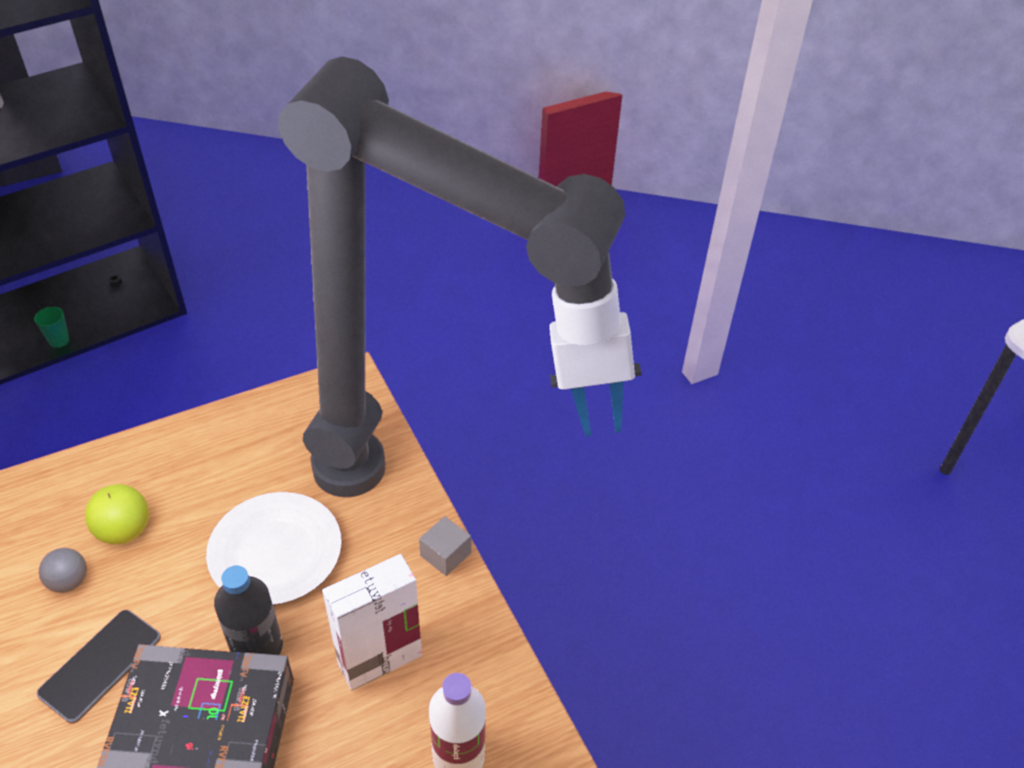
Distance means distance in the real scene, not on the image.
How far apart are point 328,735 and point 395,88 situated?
2311 mm

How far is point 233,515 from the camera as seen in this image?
1.41m

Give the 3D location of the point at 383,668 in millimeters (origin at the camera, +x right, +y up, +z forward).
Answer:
(-155, -343, 1263)

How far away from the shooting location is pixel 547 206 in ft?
3.36

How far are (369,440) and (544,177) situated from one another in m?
1.76

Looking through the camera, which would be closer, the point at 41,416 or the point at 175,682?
the point at 175,682

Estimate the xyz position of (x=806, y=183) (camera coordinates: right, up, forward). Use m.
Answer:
(0.864, 0.588, 3.073)

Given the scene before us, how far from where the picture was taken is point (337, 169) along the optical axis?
102.4cm

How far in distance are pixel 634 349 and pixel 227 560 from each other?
62.90 inches

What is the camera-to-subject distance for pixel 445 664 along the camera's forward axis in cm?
128.6

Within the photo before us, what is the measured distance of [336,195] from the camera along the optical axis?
3.518 ft

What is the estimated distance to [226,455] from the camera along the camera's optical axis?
1494 mm

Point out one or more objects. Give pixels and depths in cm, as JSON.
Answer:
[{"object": "bottle", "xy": [247, 613], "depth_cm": 119.0}, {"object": "box", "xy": [374, 621], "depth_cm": 117.6}]

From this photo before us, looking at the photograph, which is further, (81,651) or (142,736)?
(81,651)

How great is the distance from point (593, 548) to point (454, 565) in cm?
101.9

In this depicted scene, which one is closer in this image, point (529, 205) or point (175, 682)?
point (529, 205)

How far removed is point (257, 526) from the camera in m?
1.41

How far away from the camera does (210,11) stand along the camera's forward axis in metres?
3.07
